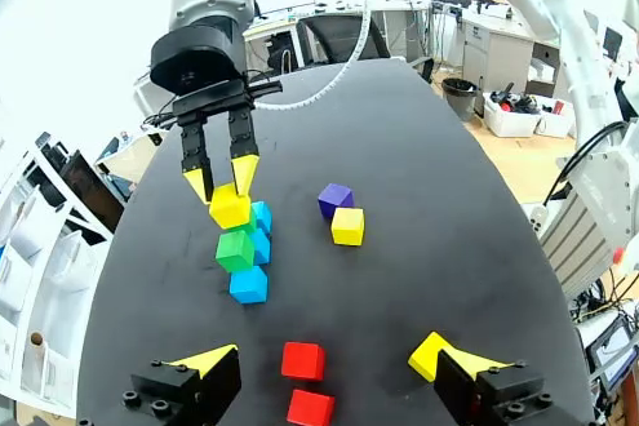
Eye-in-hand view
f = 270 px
To fit around the yellow cube @ (x=347, y=220), the fingers should spread 34 millimeters.
The yellow cube @ (x=347, y=220) appears at a camera distance of 292 millimeters.
